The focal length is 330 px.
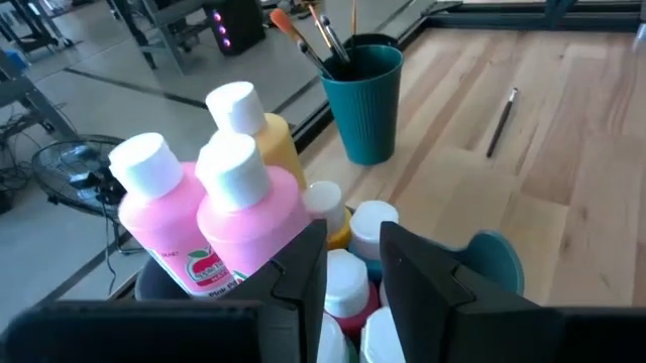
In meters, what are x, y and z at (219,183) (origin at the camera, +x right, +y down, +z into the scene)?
(-0.042, 0.000, 0.129)

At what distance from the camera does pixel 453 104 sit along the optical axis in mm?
421

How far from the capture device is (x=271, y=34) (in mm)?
3473

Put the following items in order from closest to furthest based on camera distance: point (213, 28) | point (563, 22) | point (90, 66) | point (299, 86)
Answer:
point (563, 22), point (299, 86), point (213, 28), point (90, 66)

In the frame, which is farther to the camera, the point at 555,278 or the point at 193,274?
the point at 555,278

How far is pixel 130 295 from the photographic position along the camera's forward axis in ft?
0.90

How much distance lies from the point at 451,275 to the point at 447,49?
55.7cm

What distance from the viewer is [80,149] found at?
1232 mm

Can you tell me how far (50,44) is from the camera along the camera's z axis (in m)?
4.24

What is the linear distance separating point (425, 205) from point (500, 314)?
273mm

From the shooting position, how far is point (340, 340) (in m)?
0.14

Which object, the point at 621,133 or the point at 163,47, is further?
the point at 163,47

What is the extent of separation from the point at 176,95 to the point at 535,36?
9.343 ft

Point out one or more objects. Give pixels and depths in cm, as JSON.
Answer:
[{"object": "ribbed teal cup", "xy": [365, 101], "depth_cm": 30.1}, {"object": "yellow bottle", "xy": [264, 136], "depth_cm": 18.6}]

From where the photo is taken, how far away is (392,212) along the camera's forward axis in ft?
0.58

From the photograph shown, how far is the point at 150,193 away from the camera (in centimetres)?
15.4

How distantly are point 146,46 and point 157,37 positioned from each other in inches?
5.71

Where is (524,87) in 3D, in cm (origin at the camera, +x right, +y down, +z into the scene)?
(25.7, -12.5, 41.7)
